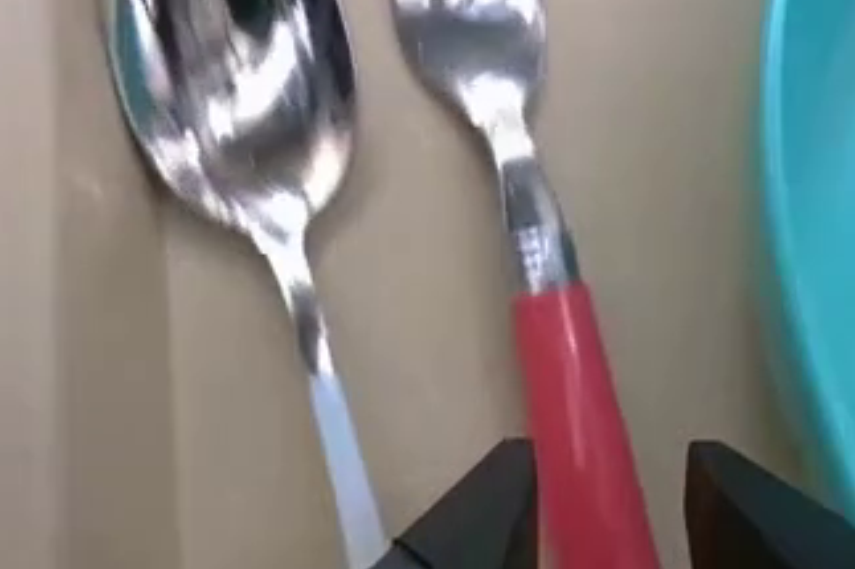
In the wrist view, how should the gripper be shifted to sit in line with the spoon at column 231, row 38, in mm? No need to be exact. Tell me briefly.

The move is 64 mm to the left and 53 mm up.

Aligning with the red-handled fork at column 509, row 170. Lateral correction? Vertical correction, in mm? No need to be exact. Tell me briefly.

Go 18 mm to the left and 31 mm up.

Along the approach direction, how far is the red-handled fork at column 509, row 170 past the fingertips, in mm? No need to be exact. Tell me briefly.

56 mm ahead.

